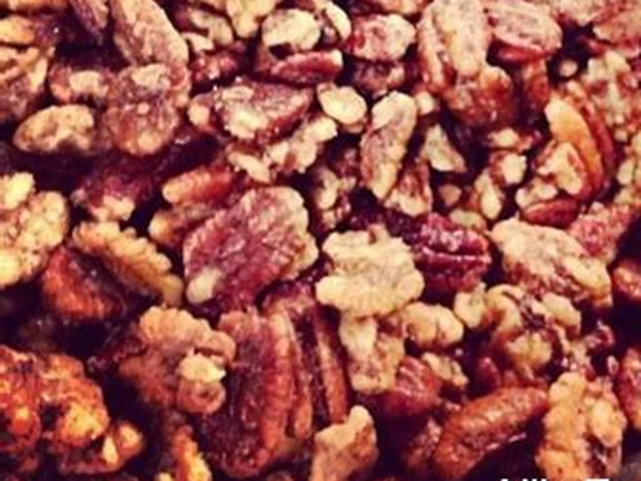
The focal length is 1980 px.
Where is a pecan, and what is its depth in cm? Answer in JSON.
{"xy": [247, 249], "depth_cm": 35.6}
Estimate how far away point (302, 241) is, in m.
0.359
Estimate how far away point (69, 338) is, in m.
0.355
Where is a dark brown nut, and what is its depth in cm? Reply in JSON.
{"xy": [254, 396], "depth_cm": 34.0}
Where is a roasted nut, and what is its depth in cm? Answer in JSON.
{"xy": [485, 430], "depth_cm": 34.3}
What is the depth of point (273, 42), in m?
0.370
